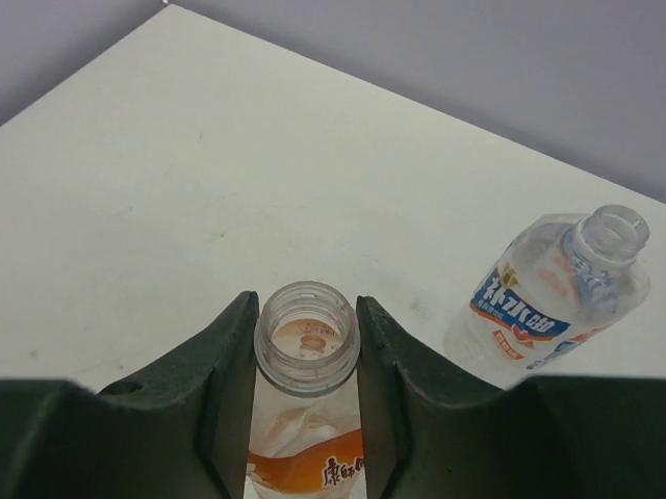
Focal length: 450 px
Measure how far the orange-labelled bottle located at [305, 457] and the blue-labelled bottle located at [549, 296] are from each other. Roughly is fine.
Roughly 17 centimeters.
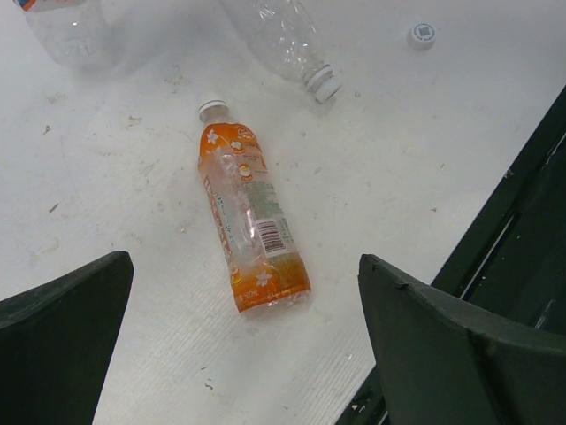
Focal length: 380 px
Measure how far point [272, 240] and the orange bottle located at [252, 227] are from each other. Roughly is fine.
Roughly 2 centimeters.
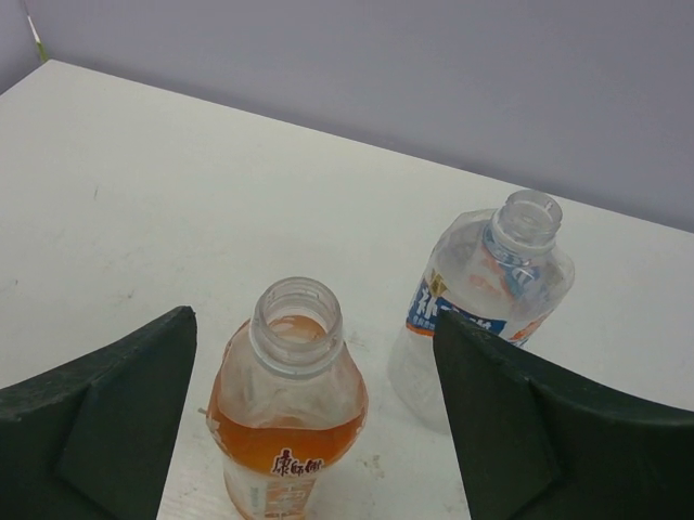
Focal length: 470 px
Measure how far point [343, 236] and the orange drink bottle located at [288, 417] are from each other. Roughly is fine.
Roughly 31 centimeters.
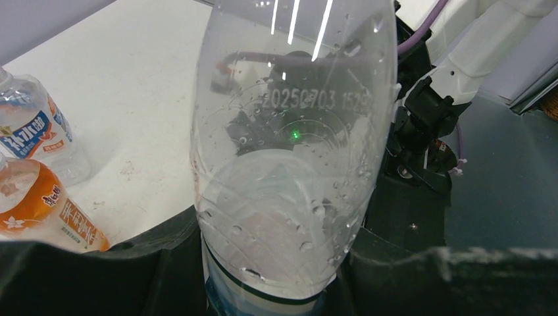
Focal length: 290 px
Measure how far point [150, 51] and point [82, 180] are from each other. Roughly is fine.
Roughly 33 centimeters.
